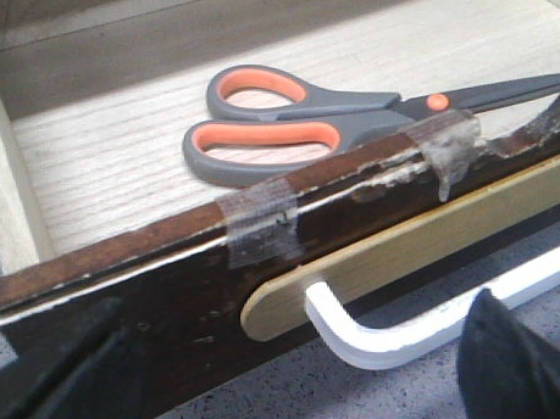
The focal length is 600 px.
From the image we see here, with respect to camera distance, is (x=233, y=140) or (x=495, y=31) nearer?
(x=233, y=140)

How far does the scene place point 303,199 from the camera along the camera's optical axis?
6.06 inches

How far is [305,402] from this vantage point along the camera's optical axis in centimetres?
31.1

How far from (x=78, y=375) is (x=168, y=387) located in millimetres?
101

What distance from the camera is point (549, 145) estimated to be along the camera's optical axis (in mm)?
190

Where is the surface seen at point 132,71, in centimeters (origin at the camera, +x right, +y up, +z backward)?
(-7.7, 7.3, -31.8)

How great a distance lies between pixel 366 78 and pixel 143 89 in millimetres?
113

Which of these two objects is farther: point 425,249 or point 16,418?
point 425,249

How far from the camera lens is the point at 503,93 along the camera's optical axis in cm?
28.3

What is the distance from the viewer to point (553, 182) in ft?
0.654

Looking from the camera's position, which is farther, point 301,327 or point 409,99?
point 409,99

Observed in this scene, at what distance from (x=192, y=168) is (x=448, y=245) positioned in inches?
4.52

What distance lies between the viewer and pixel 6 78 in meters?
0.314

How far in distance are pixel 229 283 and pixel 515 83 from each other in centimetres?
19.6

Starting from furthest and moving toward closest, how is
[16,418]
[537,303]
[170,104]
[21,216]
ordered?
[537,303] → [170,104] → [21,216] → [16,418]

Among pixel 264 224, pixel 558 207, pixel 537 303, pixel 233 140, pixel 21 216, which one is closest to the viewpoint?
pixel 264 224

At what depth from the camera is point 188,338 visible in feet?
0.562

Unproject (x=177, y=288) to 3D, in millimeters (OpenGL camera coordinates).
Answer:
(-26, -20, -153)

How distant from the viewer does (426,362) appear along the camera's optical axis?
1.058 feet

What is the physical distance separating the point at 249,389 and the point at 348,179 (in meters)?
0.193

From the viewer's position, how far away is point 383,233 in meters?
0.177

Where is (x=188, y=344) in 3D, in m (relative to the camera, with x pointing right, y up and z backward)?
(-0.026, -0.039, -0.174)

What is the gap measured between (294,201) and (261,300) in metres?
0.033
